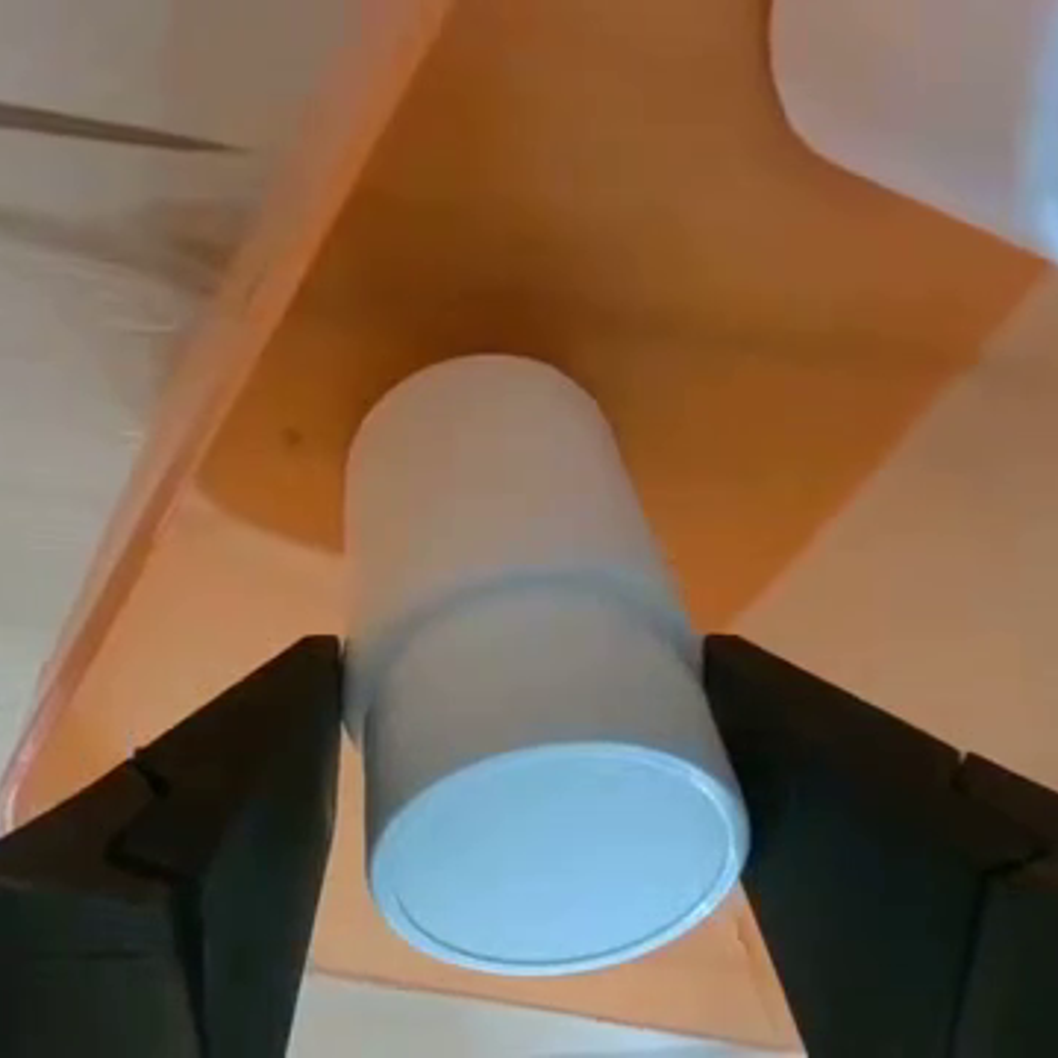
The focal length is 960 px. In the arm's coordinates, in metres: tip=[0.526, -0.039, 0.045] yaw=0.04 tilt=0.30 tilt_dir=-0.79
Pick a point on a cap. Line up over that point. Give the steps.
Cap: at (401, 747)
Spot straight below the gripper: (538, 685)
Offset right in the picture ≈ -0.019 m
Offset up in the picture ≈ 0.011 m (measured in the arm's xy plane; from this camera angle, the point appears below the landing spot)
Picture right, in the arm's axes = (cos(yaw), sin(yaw)) = (cos(0.04), sin(0.04)) = (0.999, 0.040)
Picture up, in the arm's axes = (-sin(yaw), cos(yaw)) = (-0.040, 0.999)
Move = offset right * picture right + offset up * picture up = -0.019 * (0.999, 0.040) + 0.011 * (-0.040, 0.999) = (-0.019, 0.010) m
Target = tip + move = (0.526, -0.039) + (-0.019, 0.010) = (0.507, -0.029) m
Distance to move = sqrt((-0.019)^2 + 0.010^2) = 0.021 m
Lined up before the move (within 0.02 m)? 0.021 >= 0.02, so no
